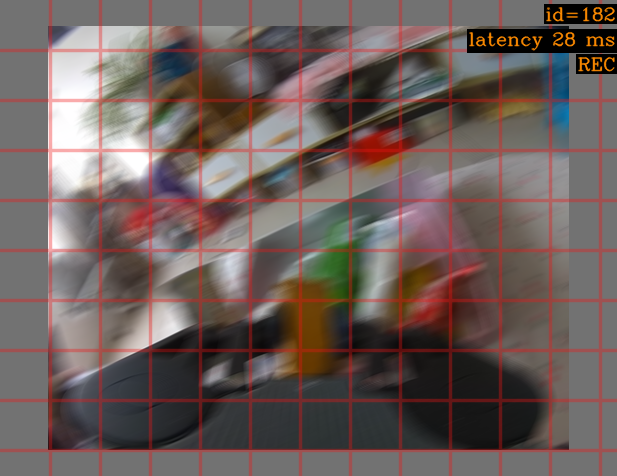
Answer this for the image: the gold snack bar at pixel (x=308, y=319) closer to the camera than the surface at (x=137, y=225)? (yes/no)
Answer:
yes
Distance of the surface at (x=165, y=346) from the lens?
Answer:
about 2.8 inches
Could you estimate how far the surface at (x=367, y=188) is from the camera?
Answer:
about 35.5 inches
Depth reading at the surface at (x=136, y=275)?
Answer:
about 84.9 inches
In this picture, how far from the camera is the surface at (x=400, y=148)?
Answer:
about 34.9 inches
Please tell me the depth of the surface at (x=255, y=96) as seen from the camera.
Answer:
about 36.1 inches
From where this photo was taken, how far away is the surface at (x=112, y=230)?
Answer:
about 69.1 inches
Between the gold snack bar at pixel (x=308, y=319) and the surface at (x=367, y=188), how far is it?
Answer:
about 33.9 inches
